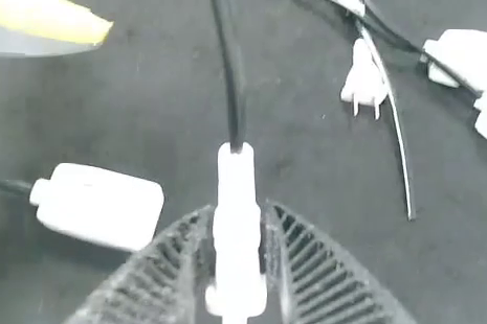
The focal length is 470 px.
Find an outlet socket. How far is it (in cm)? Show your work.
Position in the image: (100, 208)
Opposite edges: (32, 189), (157, 221)
Apparent size = sqrt((157 - 32)^2 + (221 - 189)^2) = 129 px
Real size ≈ 6.2 cm
Depth = focal length * real size / apparent size = 470 * 6.2 / 129 = 22.6 cm
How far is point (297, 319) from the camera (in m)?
0.091
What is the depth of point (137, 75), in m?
0.263
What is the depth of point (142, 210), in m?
0.231
